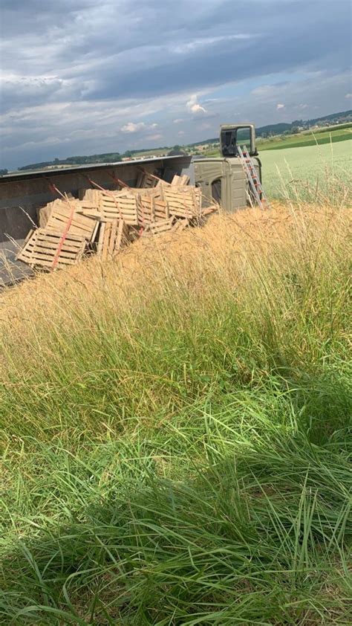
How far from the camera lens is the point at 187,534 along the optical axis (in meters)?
2.26

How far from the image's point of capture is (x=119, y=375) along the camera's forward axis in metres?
3.57

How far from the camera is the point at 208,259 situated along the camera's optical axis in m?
5.28

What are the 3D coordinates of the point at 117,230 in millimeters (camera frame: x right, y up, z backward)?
(-1265, 1797, -11094)

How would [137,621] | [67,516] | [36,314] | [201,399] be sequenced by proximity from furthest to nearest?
[36,314] > [201,399] > [67,516] > [137,621]

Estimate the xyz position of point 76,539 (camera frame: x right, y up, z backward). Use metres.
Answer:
(-0.47, -1.08, -2.43)

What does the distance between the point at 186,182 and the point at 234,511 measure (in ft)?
42.8

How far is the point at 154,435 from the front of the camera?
10.7 feet

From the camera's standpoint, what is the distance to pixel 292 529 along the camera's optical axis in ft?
7.69

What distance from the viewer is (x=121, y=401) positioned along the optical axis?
11.8ft

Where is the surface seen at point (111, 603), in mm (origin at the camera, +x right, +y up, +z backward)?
(-261, -1167, -2057)

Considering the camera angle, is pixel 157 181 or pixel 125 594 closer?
pixel 125 594

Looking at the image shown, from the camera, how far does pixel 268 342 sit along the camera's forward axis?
12.7 feet

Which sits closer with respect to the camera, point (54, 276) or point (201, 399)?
point (201, 399)

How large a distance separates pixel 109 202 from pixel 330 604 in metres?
10.5

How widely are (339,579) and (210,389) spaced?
159 centimetres

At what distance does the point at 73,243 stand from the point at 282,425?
818 cm

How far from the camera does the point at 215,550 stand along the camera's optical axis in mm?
2072

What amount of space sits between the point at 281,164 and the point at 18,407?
2638 cm

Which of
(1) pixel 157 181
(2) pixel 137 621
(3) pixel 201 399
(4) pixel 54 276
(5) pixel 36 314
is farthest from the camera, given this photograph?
(1) pixel 157 181

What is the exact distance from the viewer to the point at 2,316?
16.4ft

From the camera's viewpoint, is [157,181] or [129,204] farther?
[157,181]

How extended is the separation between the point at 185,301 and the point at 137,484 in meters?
1.90
